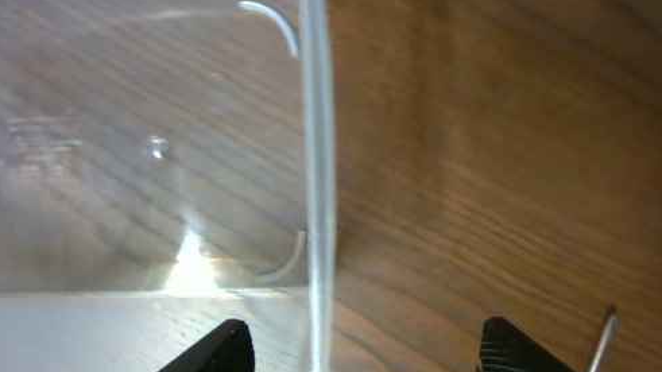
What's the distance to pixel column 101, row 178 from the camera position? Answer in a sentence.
That's 24.3 cm.
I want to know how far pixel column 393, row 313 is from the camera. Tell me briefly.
Looks like 23.7 cm.
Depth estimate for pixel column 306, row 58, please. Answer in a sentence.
The depth is 22.6 cm.
